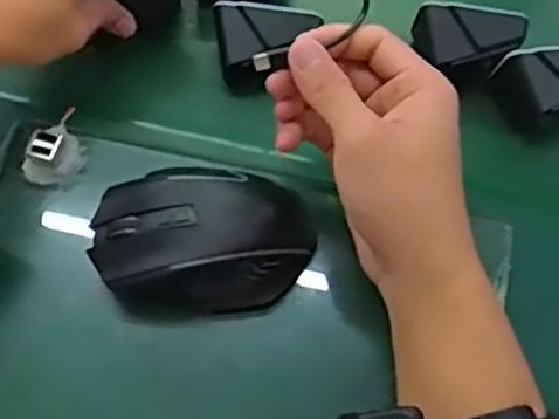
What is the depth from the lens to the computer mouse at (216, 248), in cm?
40.7
